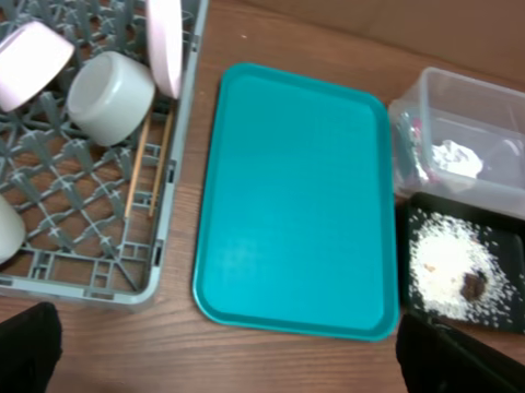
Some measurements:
the dish rack at (90,257) forward offset from the fingertips along the gripper's axis: 288 millimeters.
the chopstick at (131,197) left/right of gripper: Left.
fingertip approach distance the chopstick at (131,197): 350 millimeters.
the dish rack at (90,257) lateral side vs the fingertips: Left.
